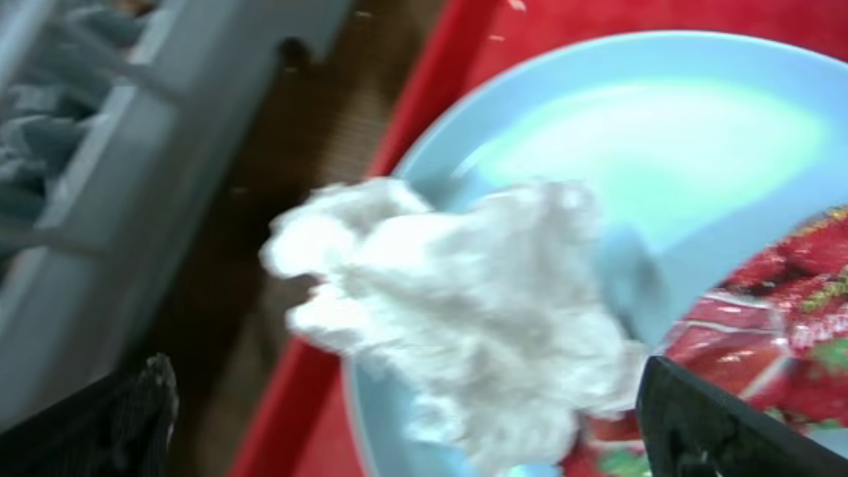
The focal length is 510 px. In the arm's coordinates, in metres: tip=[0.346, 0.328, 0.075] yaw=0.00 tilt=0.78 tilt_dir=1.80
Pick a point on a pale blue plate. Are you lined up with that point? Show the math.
Pale blue plate: pixel (722, 131)
Spot straight below the gripper: (437, 376)
Error right in the image ≈ 0.088 m
Error up in the image ≈ 0.074 m
Image right, in the arm's axes = (cos(yaw), sin(yaw)) = (cos(0.00), sin(0.00)) = (1.000, 0.000)
Image up, in the arm's axes = (-sin(yaw), cos(yaw)) = (0.000, 1.000)
Move = error right × image right + error up × image up = 0.088 × (1.000, 0.000) + 0.074 × (0.000, 1.000) = (0.088, 0.074) m
Goal = tip + move = (0.346, 0.328) + (0.088, 0.074) = (0.434, 0.402) m
Length of the move = √(0.088² + 0.074²) = 0.115 m
Lined up (within 0.02 m)? 0.115 ≥ 0.02, so no
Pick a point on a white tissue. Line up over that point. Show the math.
White tissue: pixel (453, 301)
Spot straight below the gripper: (437, 376)
Error right in the image ≈ 0.006 m
Error up in the image ≈ 0.017 m
Image right, in the arm's axes = (cos(yaw), sin(yaw)) = (cos(0.00), sin(0.00)) = (1.000, 0.000)
Image up, in the arm's axes = (-sin(yaw), cos(yaw)) = (0.000, 1.000)
Move = error right × image right + error up × image up = 0.006 × (1.000, 0.000) + 0.017 × (0.000, 1.000) = (0.006, 0.017) m
Goal = tip + move = (0.346, 0.328) + (0.006, 0.017) = (0.352, 0.345) m
Length of the move = √(0.006² + 0.017²) = 0.018 m
Lined up already (within 0.02 m)? 0.018 < 0.02, so yes
